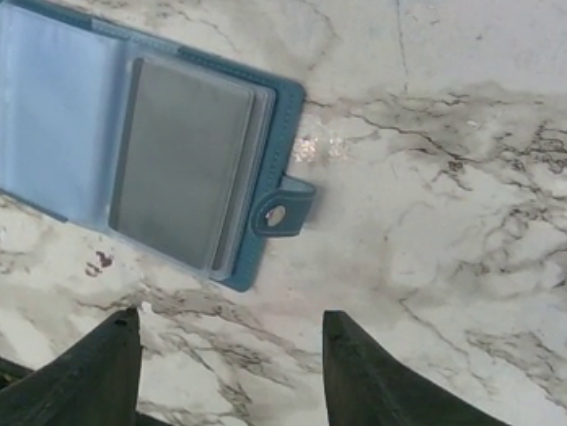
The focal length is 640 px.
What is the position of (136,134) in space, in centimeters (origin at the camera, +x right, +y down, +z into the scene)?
(-6.6, -3.5, 28.6)

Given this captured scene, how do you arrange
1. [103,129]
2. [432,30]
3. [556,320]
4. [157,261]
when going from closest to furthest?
[432,30] < [556,320] < [103,129] < [157,261]

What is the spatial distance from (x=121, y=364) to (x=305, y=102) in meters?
0.169

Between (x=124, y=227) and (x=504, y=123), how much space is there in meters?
0.177

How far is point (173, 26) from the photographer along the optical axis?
0.276 meters

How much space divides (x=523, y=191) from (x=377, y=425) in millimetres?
196

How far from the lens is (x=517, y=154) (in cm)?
25.2

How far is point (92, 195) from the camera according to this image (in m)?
0.307

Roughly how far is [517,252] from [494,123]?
2.15 inches

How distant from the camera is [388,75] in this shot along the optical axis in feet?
0.841

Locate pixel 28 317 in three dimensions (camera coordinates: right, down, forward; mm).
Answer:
(-150, 61, 366)

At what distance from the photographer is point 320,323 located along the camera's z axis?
0.306 meters

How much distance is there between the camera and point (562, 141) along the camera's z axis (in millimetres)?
245

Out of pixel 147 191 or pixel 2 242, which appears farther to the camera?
pixel 2 242

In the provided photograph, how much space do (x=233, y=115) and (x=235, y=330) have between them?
4.49 inches

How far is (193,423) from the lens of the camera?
1.166 ft

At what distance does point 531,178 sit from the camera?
0.253 metres

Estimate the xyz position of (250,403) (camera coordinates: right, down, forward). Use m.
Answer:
(-0.018, 0.102, 0.337)

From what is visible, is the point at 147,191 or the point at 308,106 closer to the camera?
the point at 308,106

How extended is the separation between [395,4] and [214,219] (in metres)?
0.118

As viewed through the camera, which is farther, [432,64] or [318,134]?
[318,134]

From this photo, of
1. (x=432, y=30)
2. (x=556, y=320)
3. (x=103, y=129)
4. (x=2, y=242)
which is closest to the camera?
(x=432, y=30)

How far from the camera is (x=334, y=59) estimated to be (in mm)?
260
